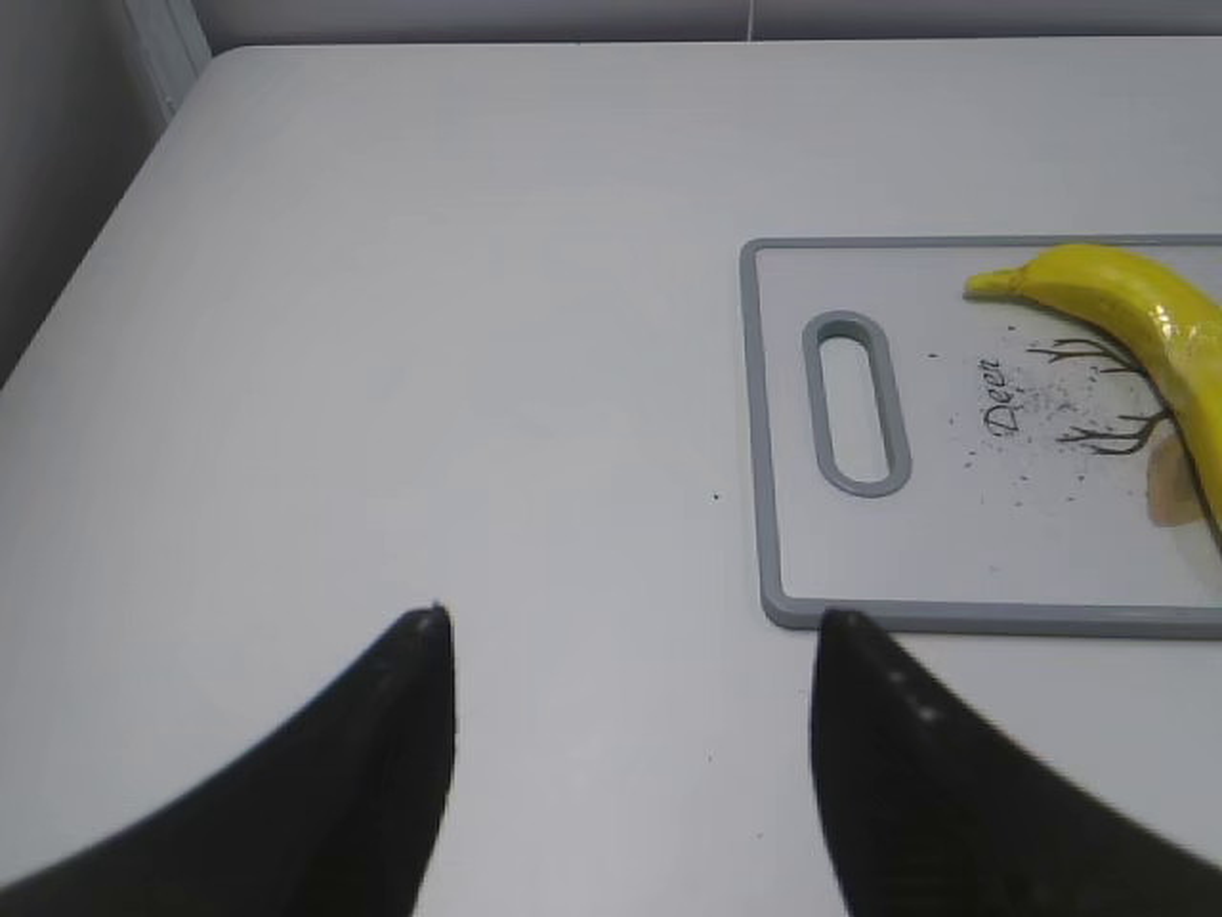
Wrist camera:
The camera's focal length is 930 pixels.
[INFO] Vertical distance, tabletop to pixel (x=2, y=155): 0.037 meters.
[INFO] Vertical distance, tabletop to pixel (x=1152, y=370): 0.016 meters.
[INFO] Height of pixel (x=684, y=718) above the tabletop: 0.000 meters.
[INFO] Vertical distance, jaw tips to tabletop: 0.226 meters.
